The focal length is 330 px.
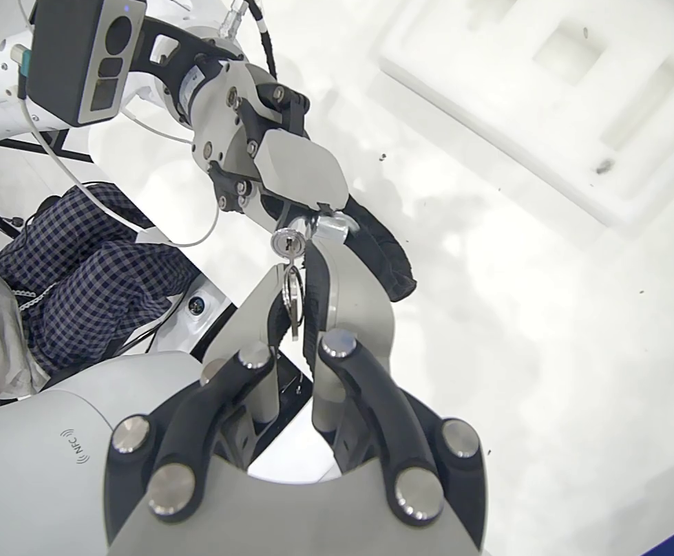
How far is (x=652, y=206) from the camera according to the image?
0.333 meters

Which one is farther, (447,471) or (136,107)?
(136,107)

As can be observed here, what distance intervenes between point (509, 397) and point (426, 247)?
19.9 centimetres

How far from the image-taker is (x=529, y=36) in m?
0.320

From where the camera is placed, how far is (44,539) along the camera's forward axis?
0.227 meters

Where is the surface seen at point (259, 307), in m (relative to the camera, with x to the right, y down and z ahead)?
(-0.025, 0.010, 0.102)

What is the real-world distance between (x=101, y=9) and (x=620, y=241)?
0.457 metres

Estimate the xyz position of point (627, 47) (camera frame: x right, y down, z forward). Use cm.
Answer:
(27.5, -21.6, 29.8)

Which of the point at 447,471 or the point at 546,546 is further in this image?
the point at 546,546

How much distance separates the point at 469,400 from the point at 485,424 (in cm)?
3.4

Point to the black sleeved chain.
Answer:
[385, 252]

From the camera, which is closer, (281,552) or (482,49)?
(281,552)

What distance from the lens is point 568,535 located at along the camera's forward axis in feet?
1.291

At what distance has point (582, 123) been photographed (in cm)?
31.7

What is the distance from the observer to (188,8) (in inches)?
9.39

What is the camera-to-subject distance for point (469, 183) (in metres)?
0.381

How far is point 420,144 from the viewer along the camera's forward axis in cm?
39.1

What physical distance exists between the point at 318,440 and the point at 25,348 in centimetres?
70.5
